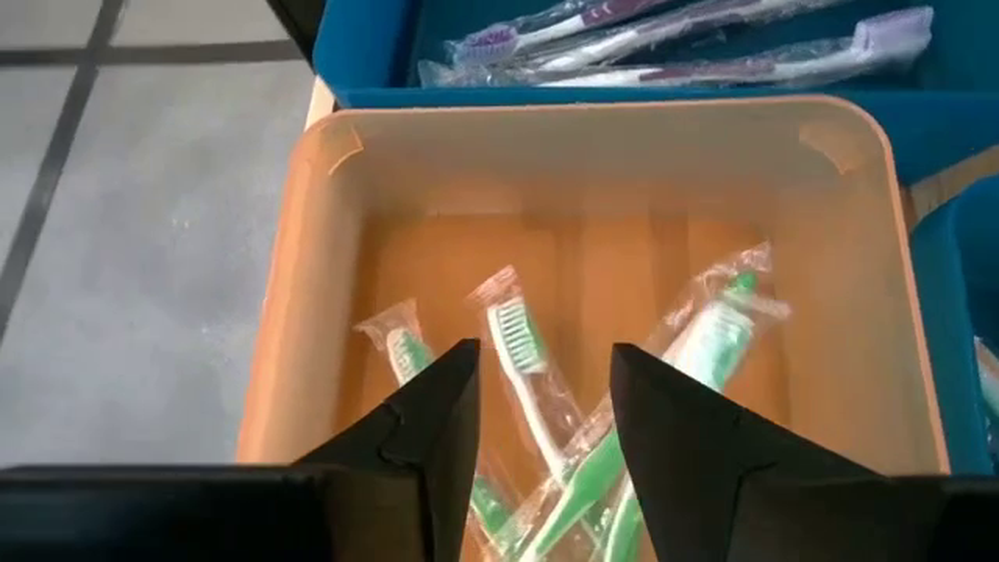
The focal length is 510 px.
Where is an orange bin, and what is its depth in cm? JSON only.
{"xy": [593, 133], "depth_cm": 17.2}
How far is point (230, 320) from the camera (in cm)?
117.1
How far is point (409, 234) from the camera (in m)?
0.222
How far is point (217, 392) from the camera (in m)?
1.122
